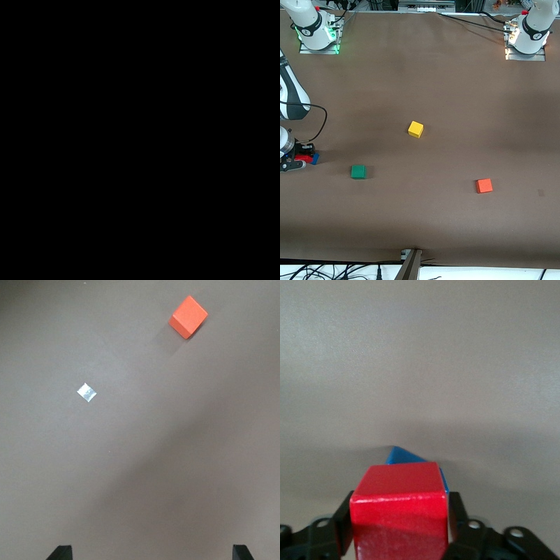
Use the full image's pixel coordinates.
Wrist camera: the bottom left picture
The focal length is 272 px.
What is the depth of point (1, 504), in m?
0.537
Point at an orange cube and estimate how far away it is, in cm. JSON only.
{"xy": [188, 316], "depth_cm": 50.1}
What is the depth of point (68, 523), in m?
0.567
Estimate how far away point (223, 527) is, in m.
0.631
